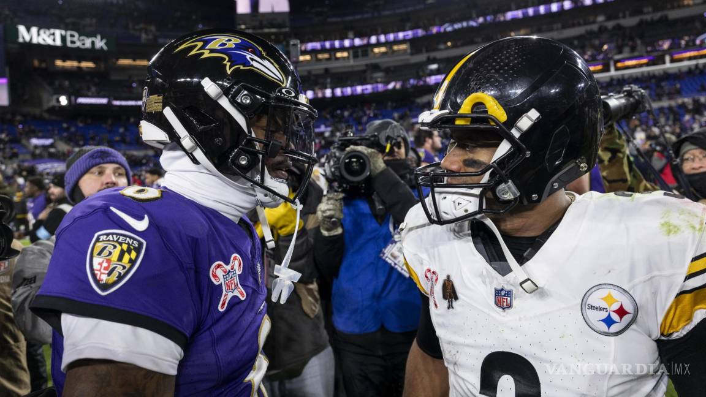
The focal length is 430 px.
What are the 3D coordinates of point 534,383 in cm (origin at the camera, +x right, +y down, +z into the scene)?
(53, 54, 125)

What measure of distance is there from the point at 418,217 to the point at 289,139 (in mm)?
586

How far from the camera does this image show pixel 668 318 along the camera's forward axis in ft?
3.82

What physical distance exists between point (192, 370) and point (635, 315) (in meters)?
1.21

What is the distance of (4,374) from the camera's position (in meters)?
2.11

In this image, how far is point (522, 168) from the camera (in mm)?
1382

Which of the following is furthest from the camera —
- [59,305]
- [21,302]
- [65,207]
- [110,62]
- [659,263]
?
[110,62]

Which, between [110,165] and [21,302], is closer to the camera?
[21,302]

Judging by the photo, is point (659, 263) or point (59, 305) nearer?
point (59, 305)

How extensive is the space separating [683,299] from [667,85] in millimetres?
31396

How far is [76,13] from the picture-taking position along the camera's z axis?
3431 centimetres

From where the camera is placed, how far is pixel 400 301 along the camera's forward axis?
2.62 meters

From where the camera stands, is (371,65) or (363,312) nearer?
(363,312)

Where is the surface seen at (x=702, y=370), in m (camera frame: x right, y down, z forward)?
(0.91, 0.45, 1.13)

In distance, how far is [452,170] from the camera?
1.42 meters

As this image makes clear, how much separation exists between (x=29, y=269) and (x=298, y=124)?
5.71 feet

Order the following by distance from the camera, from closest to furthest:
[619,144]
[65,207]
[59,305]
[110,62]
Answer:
[59,305]
[619,144]
[65,207]
[110,62]

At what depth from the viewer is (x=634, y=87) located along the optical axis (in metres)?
2.78

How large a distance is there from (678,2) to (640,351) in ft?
119

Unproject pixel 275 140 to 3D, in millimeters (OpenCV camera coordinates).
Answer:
(-254, -190, 1407)

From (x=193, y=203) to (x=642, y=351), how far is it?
135 centimetres

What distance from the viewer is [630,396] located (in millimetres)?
1200

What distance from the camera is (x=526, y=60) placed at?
55.6 inches
